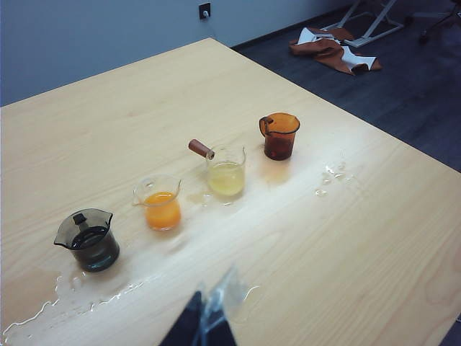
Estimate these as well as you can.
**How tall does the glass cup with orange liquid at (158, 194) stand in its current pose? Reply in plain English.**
Its top is 4.9 centimetres up.

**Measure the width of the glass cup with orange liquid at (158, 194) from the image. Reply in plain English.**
It measures about 5.9 centimetres.

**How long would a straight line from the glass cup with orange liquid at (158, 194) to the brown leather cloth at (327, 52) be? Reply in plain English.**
About 242.1 centimetres apart.

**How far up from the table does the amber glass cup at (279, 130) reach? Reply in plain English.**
It's 6.2 centimetres tall.

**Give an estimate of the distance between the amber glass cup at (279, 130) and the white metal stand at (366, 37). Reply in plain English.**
Somewhere around 258.2 centimetres.

